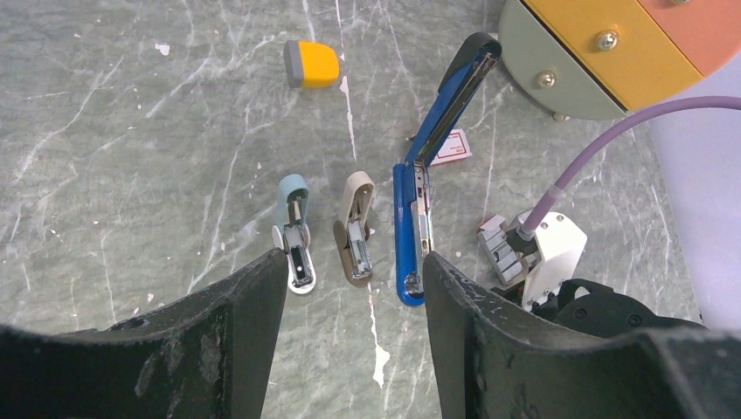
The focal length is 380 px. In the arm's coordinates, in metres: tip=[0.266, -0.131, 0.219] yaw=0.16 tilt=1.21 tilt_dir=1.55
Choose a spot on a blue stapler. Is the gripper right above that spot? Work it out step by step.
Blue stapler: at (411, 231)
Where the gripper would land: (257, 291)
Offset right in the image ≈ 0.148 m
Offset up in the image ≈ 0.068 m
Image right, in the arm's axes = (cos(yaw), sin(yaw)) = (cos(0.16), sin(0.16)) = (0.987, 0.159)
Image up, in the arm's axes = (-sin(yaw), cos(yaw)) = (-0.159, 0.987)
Move = offset right × image right + offset up × image up = 0.148 × (0.987, 0.159) + 0.068 × (-0.159, 0.987) = (0.135, 0.091) m
Goal = tip + move = (0.266, -0.131) + (0.135, 0.091) = (0.401, -0.040) m
Length of the move = √(0.135² + 0.091²) = 0.163 m
Lined up (within 0.02 m)? 0.163 ≥ 0.02, so no
